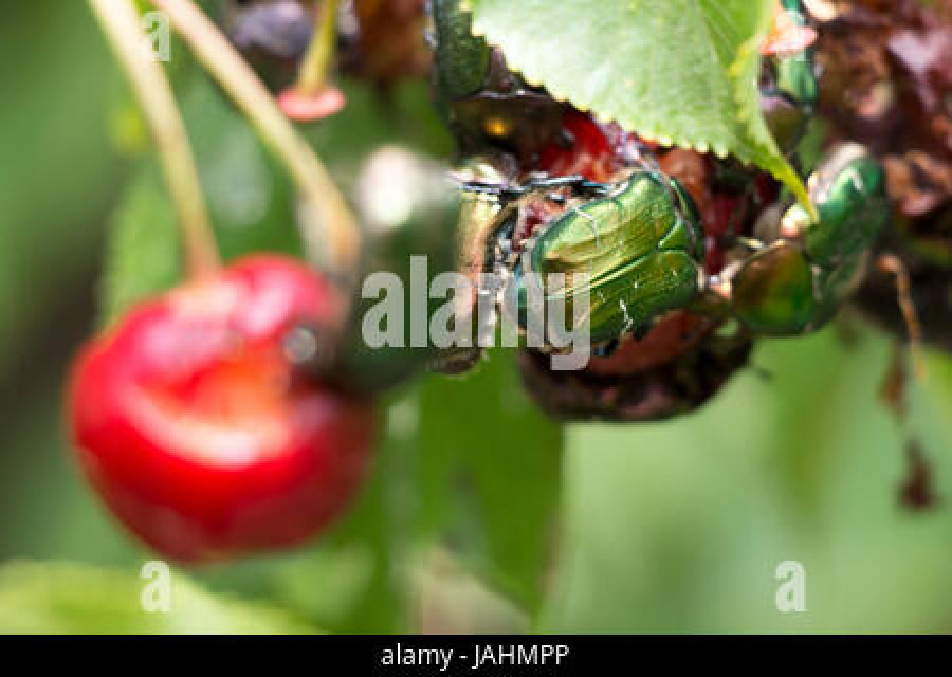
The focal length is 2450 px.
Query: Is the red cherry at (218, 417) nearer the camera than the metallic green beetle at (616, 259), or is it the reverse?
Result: The metallic green beetle
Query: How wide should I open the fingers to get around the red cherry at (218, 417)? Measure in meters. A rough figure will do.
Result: Around 0.02 m
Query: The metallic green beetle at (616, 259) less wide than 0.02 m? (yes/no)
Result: Yes
